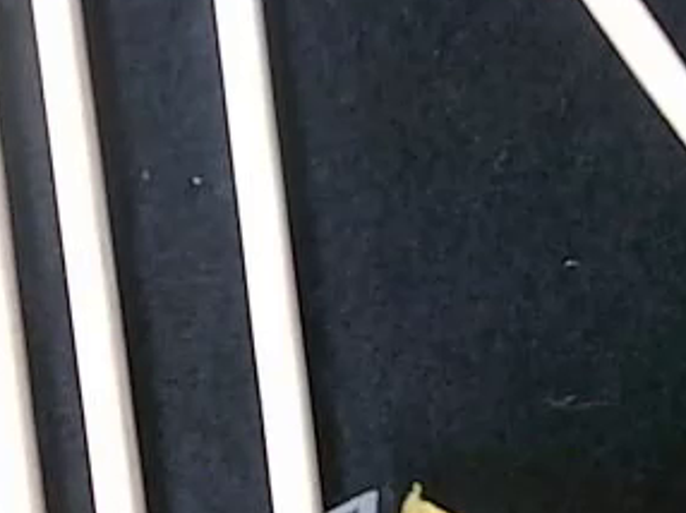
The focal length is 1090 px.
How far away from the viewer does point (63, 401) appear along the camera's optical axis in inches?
5.89

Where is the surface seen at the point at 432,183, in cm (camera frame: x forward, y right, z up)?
(14.4, 1.2, 1.0)

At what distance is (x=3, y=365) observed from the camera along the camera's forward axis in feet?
0.491

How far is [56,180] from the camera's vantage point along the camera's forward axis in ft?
0.502

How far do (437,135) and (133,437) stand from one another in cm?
5.7

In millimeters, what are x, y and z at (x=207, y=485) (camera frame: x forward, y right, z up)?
(145, -18, -30)

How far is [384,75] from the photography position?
147 mm

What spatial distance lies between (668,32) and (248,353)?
6.9 cm

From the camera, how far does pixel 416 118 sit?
0.146 m

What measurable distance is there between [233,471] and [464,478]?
31mm

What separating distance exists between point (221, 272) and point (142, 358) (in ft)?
0.052

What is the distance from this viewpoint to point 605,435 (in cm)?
13.6

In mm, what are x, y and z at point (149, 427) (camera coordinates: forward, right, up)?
(147, -26, -23)

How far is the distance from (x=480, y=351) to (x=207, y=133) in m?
0.047

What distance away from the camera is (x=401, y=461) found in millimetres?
140

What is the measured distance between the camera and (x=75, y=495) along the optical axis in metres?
0.148

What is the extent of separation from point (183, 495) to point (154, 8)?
0.065 meters

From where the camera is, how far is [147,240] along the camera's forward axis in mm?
150
